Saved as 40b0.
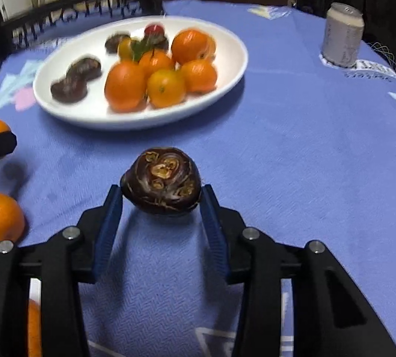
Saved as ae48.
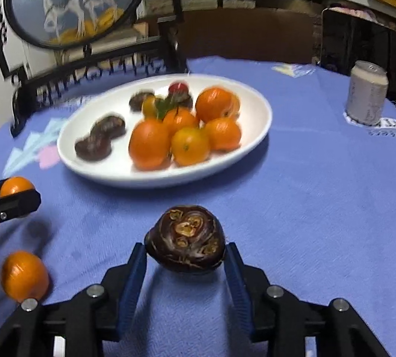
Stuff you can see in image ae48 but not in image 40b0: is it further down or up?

up

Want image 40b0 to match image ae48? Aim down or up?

up

